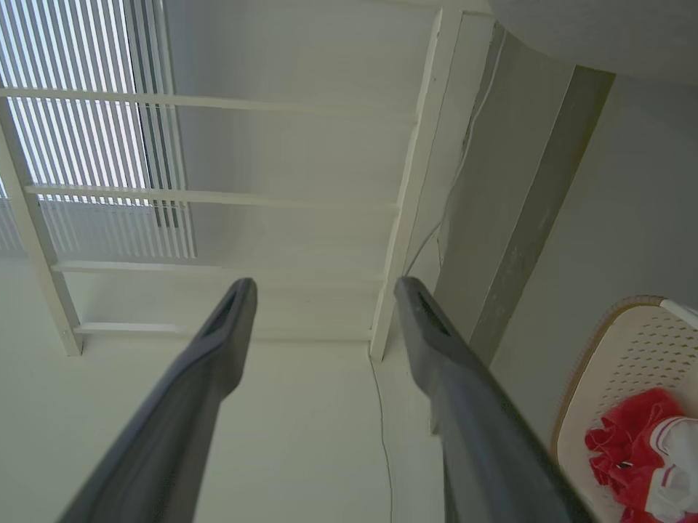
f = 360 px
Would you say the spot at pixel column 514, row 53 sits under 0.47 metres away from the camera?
No.

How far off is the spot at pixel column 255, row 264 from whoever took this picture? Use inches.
43.0

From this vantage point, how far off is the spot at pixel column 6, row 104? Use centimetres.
60.8

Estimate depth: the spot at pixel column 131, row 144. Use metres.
0.758

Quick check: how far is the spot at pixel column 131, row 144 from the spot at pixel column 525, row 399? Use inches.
40.2

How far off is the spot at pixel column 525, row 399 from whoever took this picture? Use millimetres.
761

